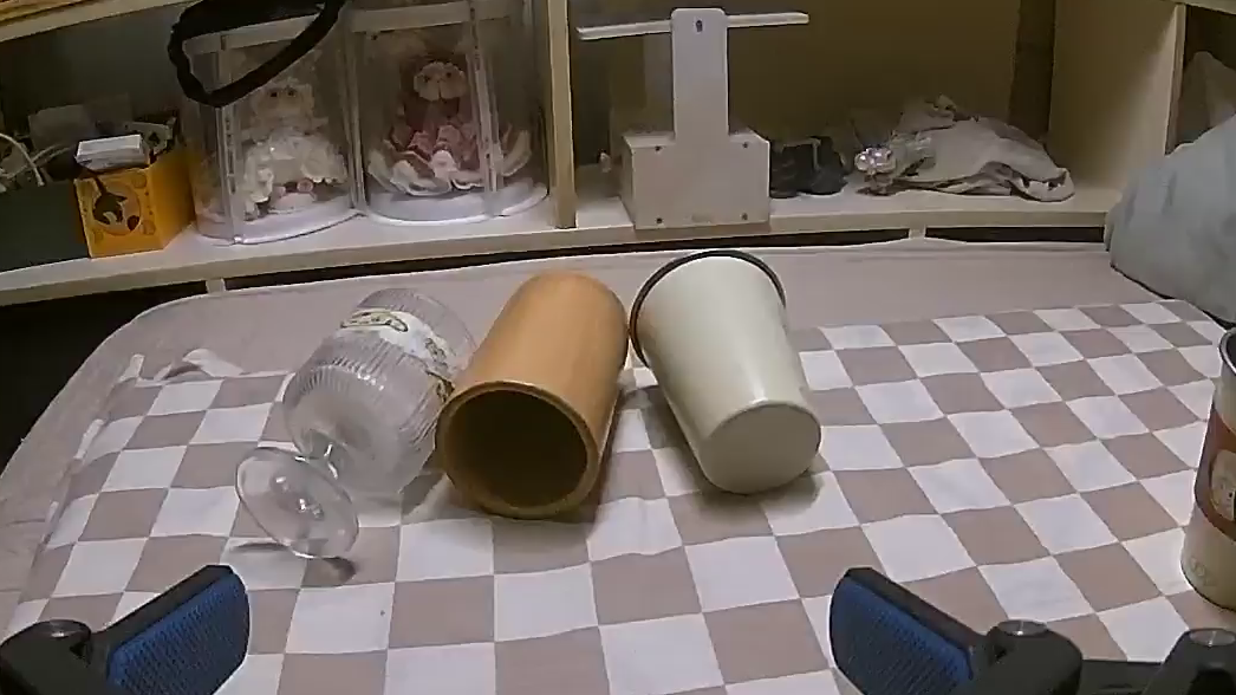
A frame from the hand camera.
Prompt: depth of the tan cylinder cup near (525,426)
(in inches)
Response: Somewhere near 16.3 in.

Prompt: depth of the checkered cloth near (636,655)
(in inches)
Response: Somewhere near 12.2 in.

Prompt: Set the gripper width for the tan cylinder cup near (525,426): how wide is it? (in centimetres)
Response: I'd put it at 6.6 cm.

